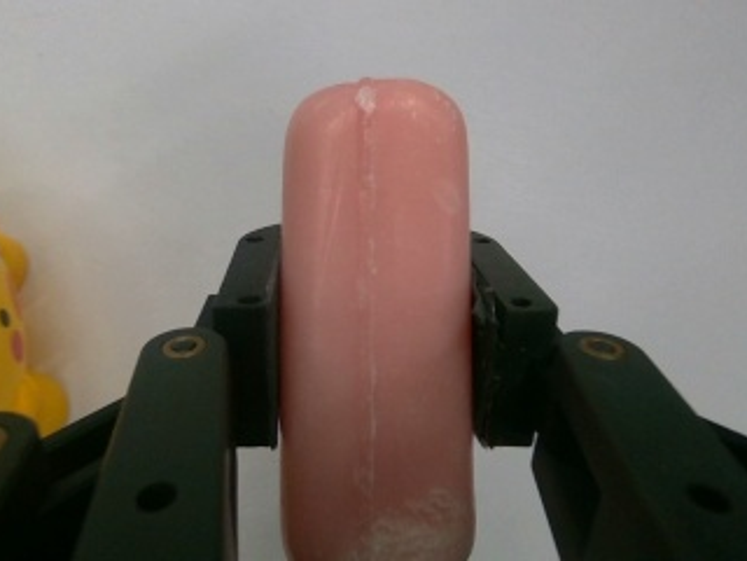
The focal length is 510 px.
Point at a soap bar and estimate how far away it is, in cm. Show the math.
Pixel: (346, 419)
Edge pixels: (281, 320), (470, 320)
Apparent size = 470 - 281 = 189 px
Real size ≈ 3.0 cm
Depth = focal length · real size / apparent size = 510 · 3.0 / 189 = 8.1 cm
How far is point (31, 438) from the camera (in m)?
0.060
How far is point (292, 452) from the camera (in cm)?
8.1
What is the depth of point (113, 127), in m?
0.221
